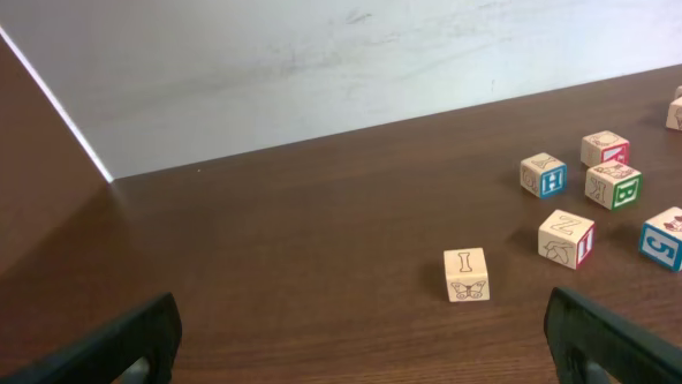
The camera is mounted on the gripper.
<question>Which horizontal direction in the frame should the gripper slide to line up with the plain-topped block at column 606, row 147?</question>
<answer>Right.</answer>
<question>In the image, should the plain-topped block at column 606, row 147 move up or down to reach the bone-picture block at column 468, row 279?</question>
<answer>Down.</answer>
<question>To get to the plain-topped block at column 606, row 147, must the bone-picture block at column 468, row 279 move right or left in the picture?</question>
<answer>Right.</answer>
